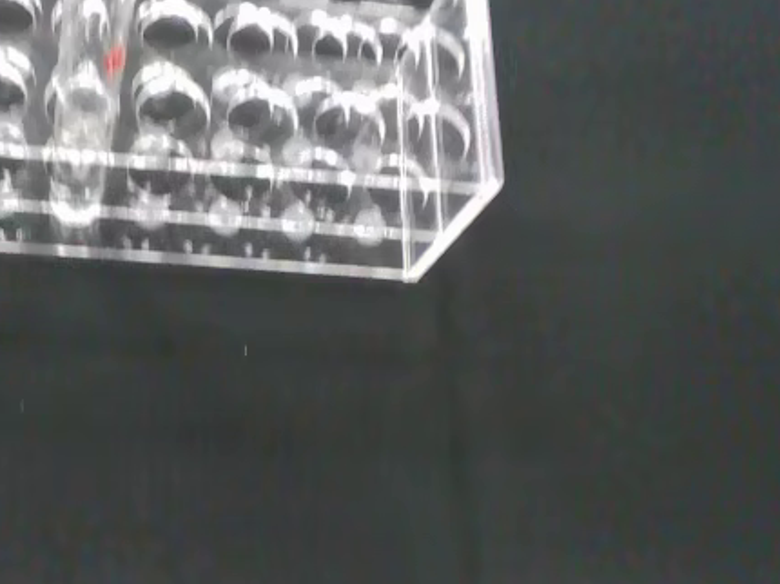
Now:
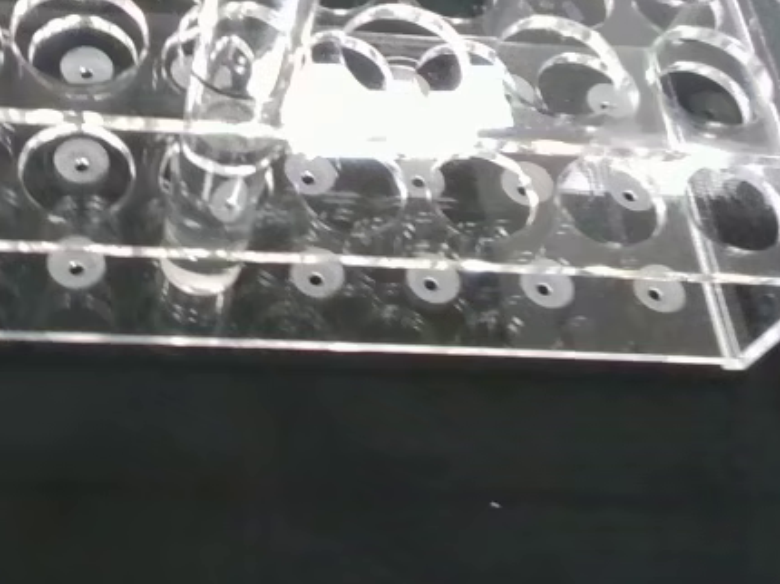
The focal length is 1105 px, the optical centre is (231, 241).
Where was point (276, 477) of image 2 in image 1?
[113, 338]
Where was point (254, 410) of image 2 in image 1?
[104, 298]
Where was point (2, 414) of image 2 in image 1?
out of view
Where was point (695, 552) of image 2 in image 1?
[360, 391]
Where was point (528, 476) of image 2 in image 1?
[267, 343]
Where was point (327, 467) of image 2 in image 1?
[145, 333]
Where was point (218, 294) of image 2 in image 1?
[86, 225]
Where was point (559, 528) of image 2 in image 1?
[281, 374]
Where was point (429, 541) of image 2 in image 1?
[201, 378]
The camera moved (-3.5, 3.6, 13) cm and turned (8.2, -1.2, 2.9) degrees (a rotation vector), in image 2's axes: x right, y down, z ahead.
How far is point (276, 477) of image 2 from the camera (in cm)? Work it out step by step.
Match in image 1: (113, 338)
Lens distortion: small
Corrected for the turn = (113, 338) rotated by (-8.2, 1.2, -2.9) degrees = (143, 506)
Disparity in x = 143 - 276 = -133 px
Pixels from centre = 143 - 231 = -88 px
Depth = (focal length · move right - pixels from centre · move ahead) / disparity = (1105 · (-3.5) - (-88) · 13) / (-133) = (-3867.5 - (-1144)) / (-133) = -2723.5 / (-133) = 20.5 cm
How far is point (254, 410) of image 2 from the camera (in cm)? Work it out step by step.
Match in image 1: (104, 298)
Lens distortion: small
Corrected for the turn = (104, 298) rotated by (-8.2, 1.2, -2.9) degrees = (132, 464)
Disparity in x = 132 - 254 = -122 px
Pixels from centre = 132 - 231 = -99 px
Depth = (focal length · move right - pixels from centre · move ahead) / disparity = (1105 · (-3.5) - (-99) · 13) / (-122) = (-3867.5 - (-1287)) / (-122) = -2580.5 / (-122) = 21.2 cm
